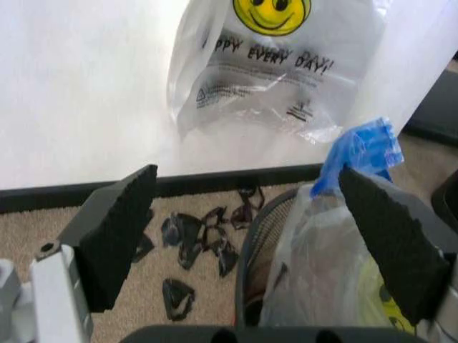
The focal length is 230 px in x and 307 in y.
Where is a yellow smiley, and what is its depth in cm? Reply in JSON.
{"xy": [268, 17], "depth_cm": 35.1}
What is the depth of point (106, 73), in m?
0.366
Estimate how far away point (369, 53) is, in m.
0.351
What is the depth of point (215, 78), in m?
0.406
